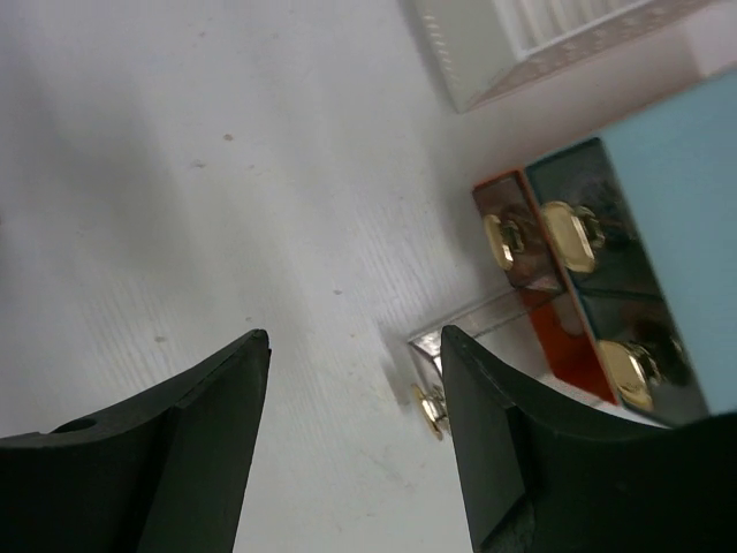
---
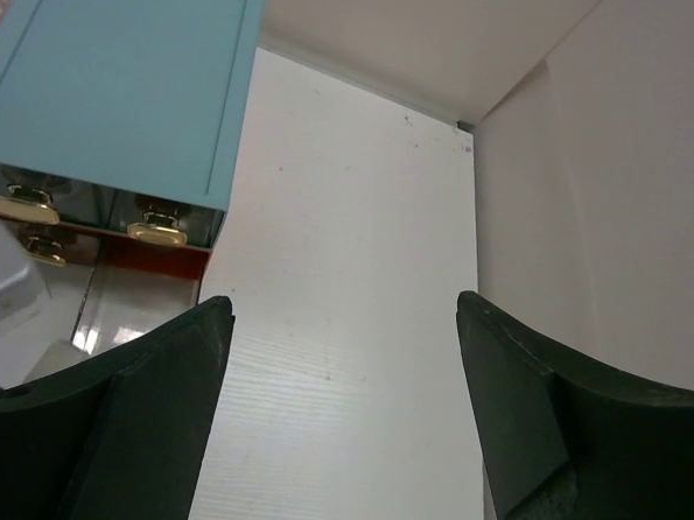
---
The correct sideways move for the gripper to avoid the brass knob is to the right.
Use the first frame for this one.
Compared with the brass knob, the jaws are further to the left in the image.
